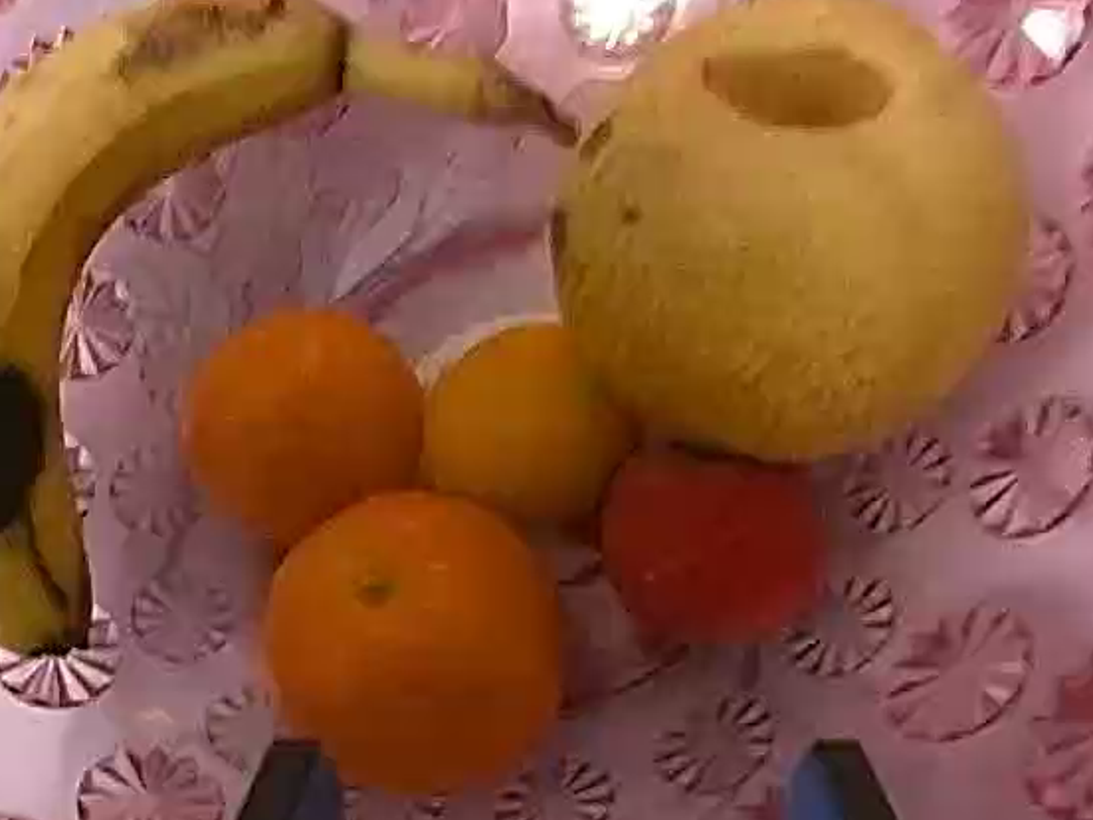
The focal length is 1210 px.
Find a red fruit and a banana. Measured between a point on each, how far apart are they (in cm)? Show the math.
Red fruit: pixel (709, 549), depth ≈ 17.1 cm
Banana: pixel (46, 203), depth ≈ 18.9 cm
Gap in the image plane ≈ 12.2 cm
Depth gap = 18.9 − 17.1 = 1.8 cm
Total distance = √(gap in the image plane² + depth gap²) = √(12.2² + 1.8²) = 12.3 cm
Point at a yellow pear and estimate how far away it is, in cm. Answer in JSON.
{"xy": [789, 232], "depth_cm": 14.5}
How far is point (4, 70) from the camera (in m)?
0.218
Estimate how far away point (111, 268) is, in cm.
22.8
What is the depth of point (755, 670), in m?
0.186
